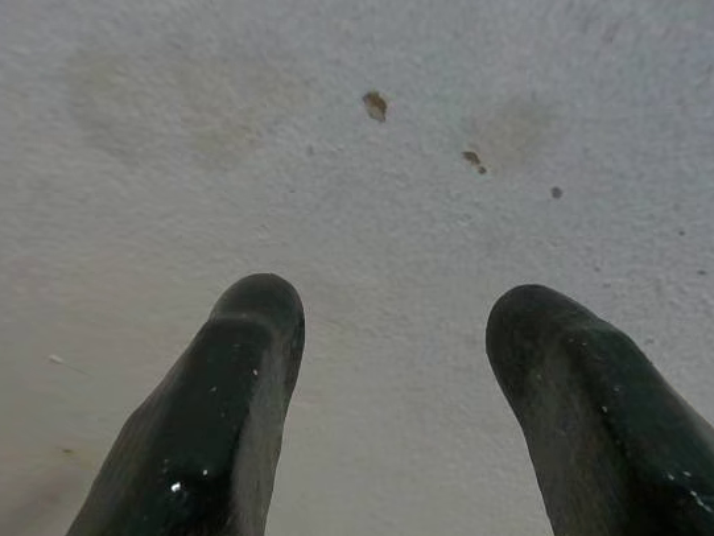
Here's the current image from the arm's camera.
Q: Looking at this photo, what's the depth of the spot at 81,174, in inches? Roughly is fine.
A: The distance from the camera to the spot at 81,174 is 7 inches.
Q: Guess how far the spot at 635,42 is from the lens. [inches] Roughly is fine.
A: The z-distance from the camera to the spot at 635,42 is 5 inches.
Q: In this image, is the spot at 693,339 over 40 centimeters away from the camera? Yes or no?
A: No
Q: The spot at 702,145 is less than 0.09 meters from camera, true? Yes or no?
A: No
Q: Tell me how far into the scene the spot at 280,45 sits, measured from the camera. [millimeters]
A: Seen from the camera, the spot at 280,45 lies at a depth of 140 millimeters.
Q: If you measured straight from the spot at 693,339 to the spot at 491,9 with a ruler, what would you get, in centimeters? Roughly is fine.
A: A string stretched from the spot at 693,339 to the spot at 491,9 would measure 12 centimeters.
